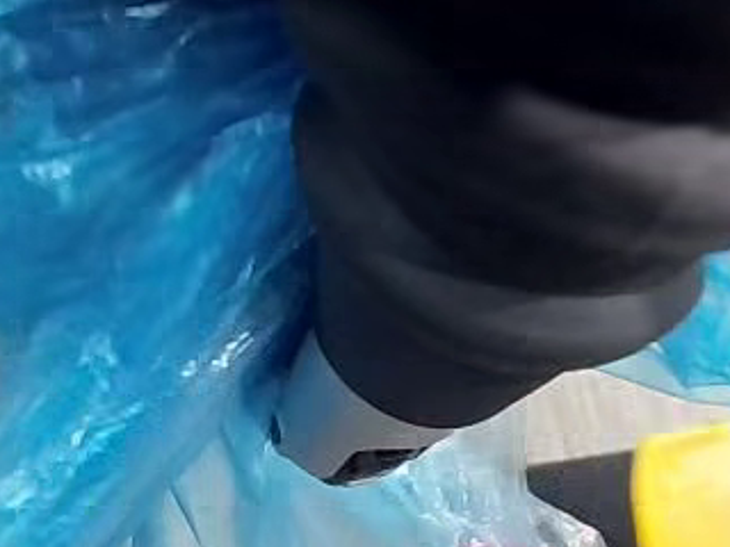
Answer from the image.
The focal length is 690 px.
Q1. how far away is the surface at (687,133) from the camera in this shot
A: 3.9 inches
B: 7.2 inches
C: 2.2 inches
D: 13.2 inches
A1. C

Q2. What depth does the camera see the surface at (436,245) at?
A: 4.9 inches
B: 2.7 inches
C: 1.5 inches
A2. B

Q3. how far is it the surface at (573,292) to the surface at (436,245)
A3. 0.6 inches

